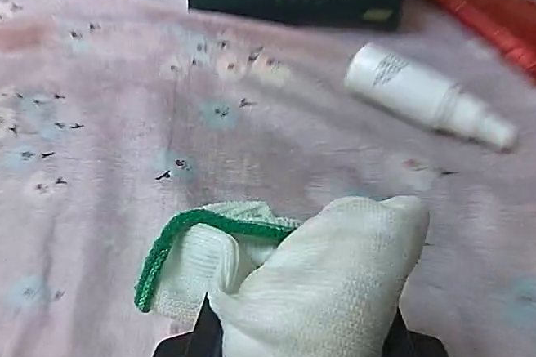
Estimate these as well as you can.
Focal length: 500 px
Suppose the white spray bottle at <427, 96> moved straight down the image without any sideways drift. Would it end up in the left half of the frame?
no
To keep a napkin apart from the white spray bottle at <427, 96>, which side of the photo, right or left, should it be placed on?
left
Which half of the photo could you skip when looking for the red pouch, right or left?
left
